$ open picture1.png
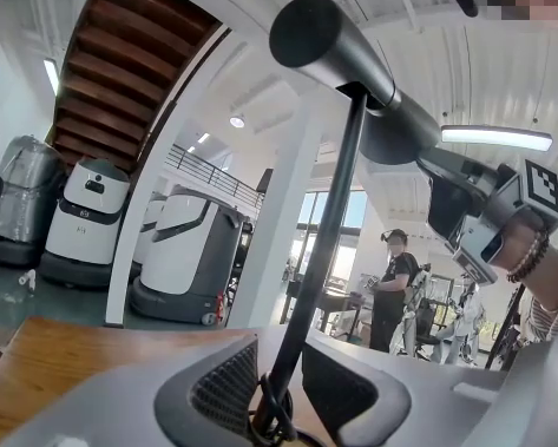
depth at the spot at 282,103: 5.31 m.
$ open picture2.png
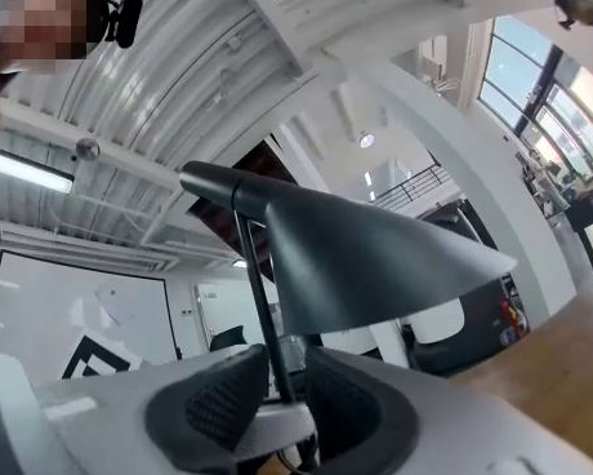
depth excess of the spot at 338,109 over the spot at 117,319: 4.19 m.
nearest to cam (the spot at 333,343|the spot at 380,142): The spot at 333,343.
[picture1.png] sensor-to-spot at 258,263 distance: 1.21 m.
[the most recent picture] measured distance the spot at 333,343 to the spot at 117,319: 1.77 m.
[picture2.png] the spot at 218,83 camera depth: 1.35 m.
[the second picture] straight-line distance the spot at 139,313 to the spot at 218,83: 1.92 m.
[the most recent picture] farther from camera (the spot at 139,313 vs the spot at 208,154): The spot at 208,154.
